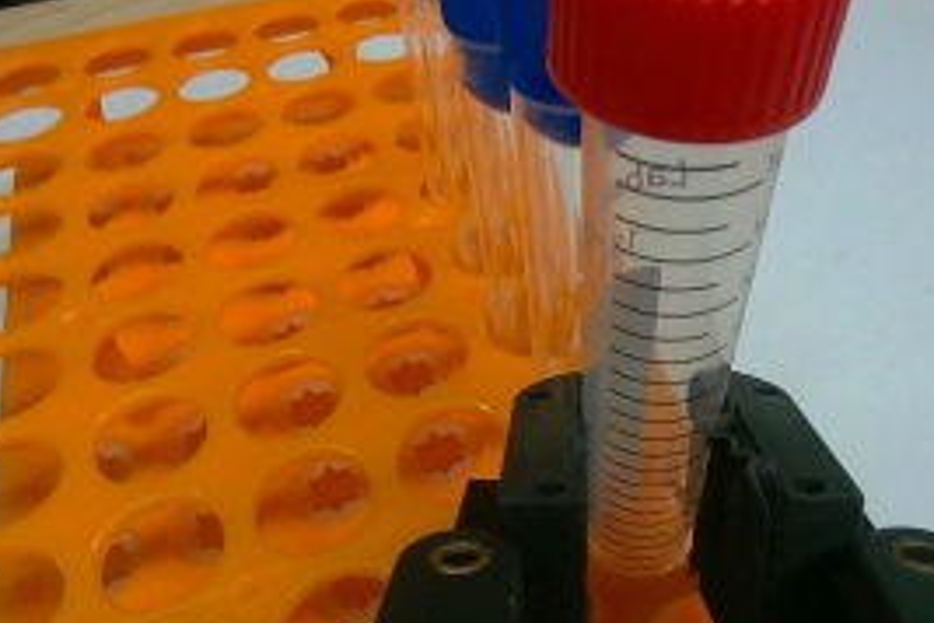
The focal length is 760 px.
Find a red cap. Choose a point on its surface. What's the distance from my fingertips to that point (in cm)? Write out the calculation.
Where the fingertips would meet: pixel (643, 458), depth ≈ 11.2 cm
Red cap: pixel (694, 68), depth ≈ 4.8 cm
Ahead = object depth − fingertip depth = 4.8 − 11.2 = -6.4 cm
Right of the fingertips ≈ -0.3 cm
Down from the fingertips ≈ -2.9 cm
Distance = √(ahead² + right² + down²) = √((-6.4)² + (-0.3)² + (-2.9)²) = 7.0 cm
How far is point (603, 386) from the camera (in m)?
0.078
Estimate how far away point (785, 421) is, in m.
0.088
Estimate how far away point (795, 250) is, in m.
0.222
